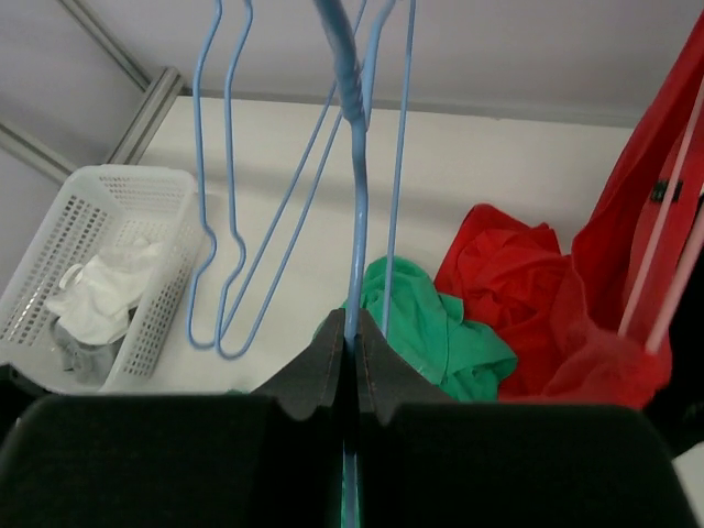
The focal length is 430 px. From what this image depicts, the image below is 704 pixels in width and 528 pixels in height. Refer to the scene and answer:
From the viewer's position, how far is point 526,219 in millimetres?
578

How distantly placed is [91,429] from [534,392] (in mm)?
479

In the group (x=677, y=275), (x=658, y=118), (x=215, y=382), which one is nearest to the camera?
(x=677, y=275)

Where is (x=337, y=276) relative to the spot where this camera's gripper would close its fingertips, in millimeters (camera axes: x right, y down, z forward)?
(-22, -7, 471)

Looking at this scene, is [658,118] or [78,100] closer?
[658,118]

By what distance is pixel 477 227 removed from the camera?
566 mm

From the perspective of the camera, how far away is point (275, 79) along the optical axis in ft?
2.602

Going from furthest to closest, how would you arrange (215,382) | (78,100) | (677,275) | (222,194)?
(78,100) → (222,194) → (215,382) → (677,275)

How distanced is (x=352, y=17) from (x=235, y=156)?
0.308 meters

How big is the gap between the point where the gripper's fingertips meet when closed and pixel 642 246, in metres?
0.224

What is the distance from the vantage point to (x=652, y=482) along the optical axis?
1.17 inches

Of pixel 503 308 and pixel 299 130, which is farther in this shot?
pixel 299 130

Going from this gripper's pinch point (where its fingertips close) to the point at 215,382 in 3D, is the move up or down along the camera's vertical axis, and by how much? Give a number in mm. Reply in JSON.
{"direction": "down", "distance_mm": 142}

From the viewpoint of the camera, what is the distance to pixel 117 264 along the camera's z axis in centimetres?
61.8

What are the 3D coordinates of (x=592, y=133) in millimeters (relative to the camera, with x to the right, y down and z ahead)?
(340, -193, 604)

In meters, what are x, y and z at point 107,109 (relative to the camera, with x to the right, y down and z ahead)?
(-0.500, -0.325, 0.863)

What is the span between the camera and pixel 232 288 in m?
0.660

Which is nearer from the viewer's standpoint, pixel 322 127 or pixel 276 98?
pixel 322 127

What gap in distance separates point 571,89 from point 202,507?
0.711m

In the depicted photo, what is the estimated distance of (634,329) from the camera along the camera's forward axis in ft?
0.712

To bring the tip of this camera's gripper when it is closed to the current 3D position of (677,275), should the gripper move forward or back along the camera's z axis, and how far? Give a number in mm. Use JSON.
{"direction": "forward", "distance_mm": 77}

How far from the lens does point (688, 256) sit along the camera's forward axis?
0.776ft

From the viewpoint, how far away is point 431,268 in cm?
58.6

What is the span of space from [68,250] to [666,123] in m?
0.815

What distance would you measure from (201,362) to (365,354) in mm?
579

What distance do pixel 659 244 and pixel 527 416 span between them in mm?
269

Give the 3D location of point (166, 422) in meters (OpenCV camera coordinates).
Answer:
(-0.014, 0.012, 0.033)
